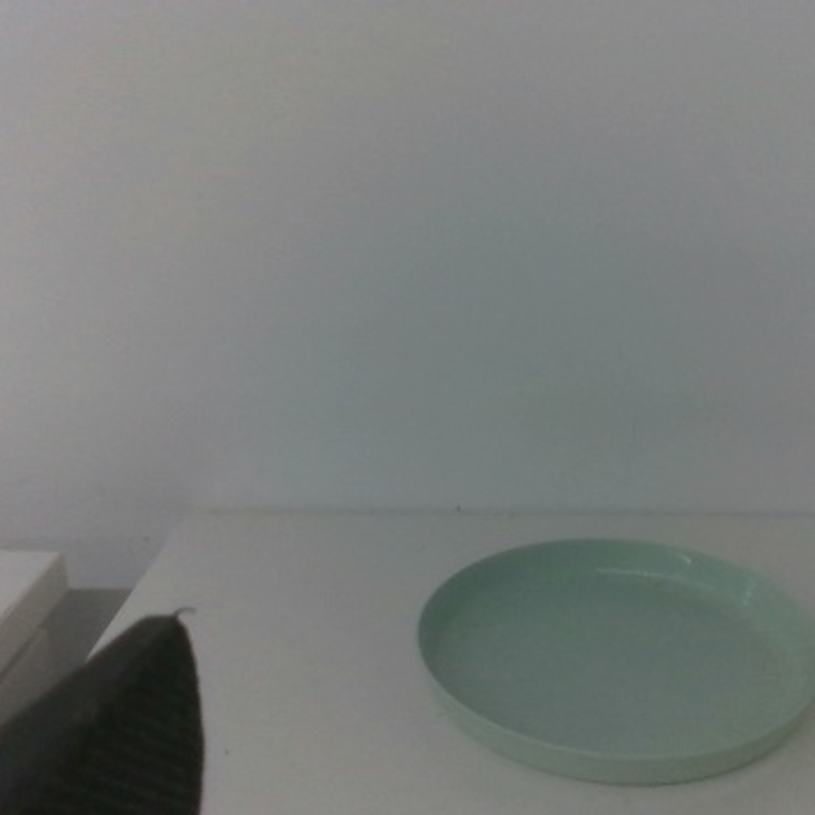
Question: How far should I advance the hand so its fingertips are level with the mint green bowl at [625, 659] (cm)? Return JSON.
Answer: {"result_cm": 32.3}

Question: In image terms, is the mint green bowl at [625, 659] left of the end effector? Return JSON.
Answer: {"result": false}

